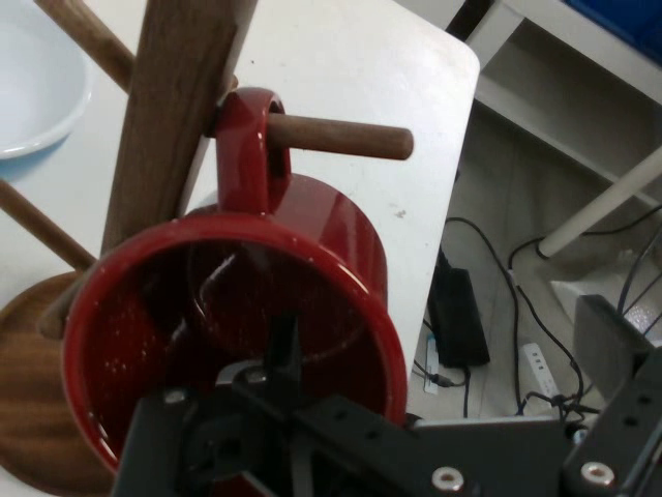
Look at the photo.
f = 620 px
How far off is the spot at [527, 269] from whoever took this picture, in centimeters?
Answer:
143.4 centimeters
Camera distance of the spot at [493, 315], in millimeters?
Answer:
1326 millimeters
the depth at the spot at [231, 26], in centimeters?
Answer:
15.8 centimeters
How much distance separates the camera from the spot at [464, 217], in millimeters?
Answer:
1432 millimeters
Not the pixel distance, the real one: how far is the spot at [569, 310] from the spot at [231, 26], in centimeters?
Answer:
136.9 centimeters
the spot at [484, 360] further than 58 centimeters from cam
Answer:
yes
